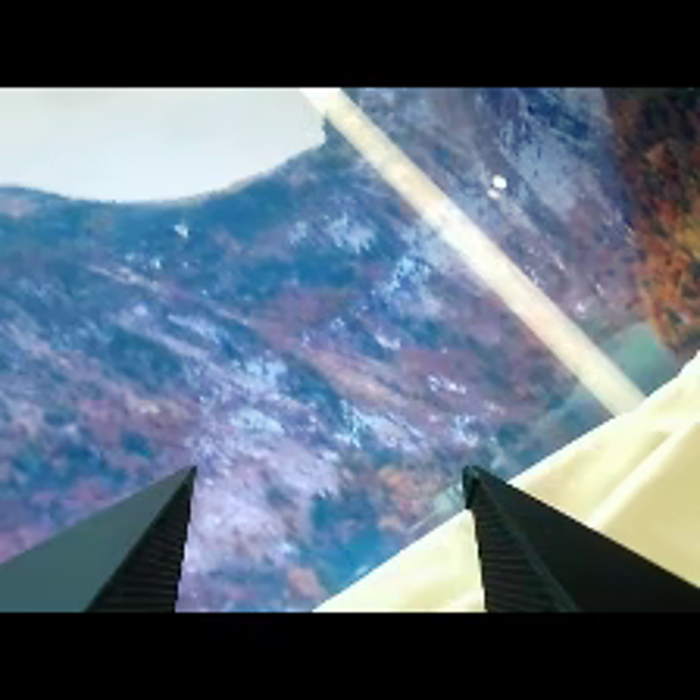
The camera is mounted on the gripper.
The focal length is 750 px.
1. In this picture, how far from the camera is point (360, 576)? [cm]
45.3 centimeters
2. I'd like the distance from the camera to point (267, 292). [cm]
55.8 centimeters
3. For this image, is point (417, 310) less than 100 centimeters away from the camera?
yes
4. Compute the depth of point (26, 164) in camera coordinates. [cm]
59.0 centimeters
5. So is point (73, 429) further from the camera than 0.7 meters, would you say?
no
